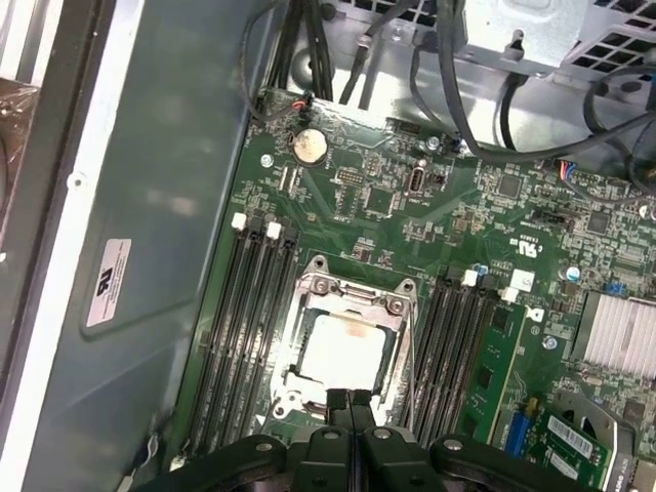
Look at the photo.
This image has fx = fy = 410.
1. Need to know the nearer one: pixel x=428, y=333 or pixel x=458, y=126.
pixel x=458, y=126
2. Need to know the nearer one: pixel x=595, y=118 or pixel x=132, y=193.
pixel x=132, y=193
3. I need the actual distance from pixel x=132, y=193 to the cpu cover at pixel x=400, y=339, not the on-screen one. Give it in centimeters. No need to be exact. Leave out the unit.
17
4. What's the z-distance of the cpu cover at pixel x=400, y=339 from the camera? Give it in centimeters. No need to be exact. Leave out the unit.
24
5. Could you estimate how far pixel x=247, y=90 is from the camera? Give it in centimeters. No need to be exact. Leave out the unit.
21
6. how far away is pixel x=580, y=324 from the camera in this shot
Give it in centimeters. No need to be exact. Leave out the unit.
24
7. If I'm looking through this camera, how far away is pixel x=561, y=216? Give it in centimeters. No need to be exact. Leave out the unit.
24
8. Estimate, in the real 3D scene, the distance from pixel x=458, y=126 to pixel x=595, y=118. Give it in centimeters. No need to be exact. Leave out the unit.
9
